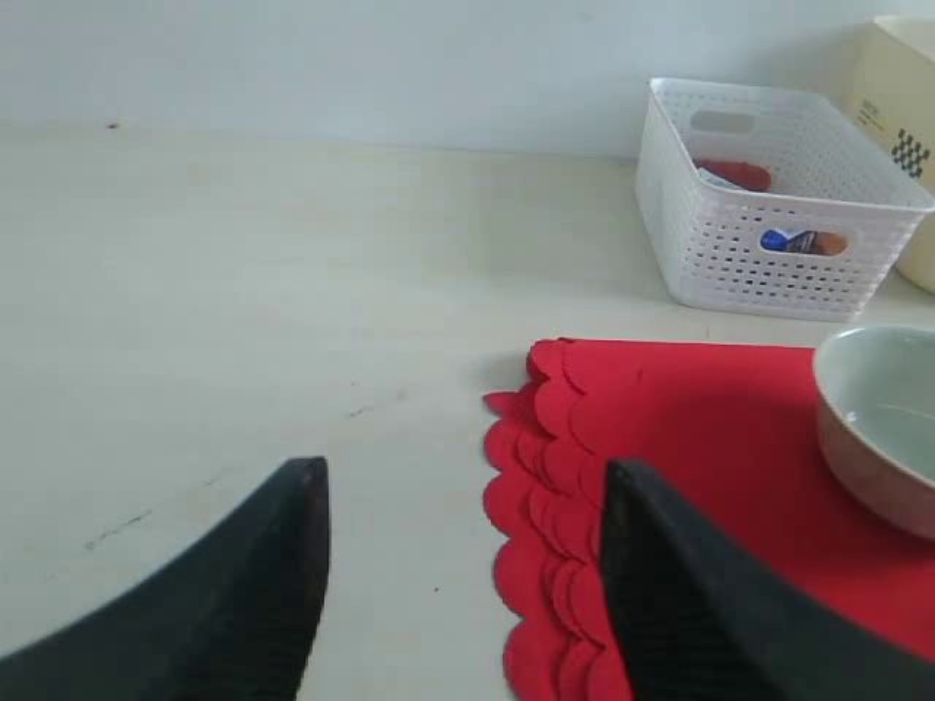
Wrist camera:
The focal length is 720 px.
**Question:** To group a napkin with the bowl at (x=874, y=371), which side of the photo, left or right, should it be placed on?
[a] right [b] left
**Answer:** [a]

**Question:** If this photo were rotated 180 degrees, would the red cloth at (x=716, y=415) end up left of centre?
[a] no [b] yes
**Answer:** [b]

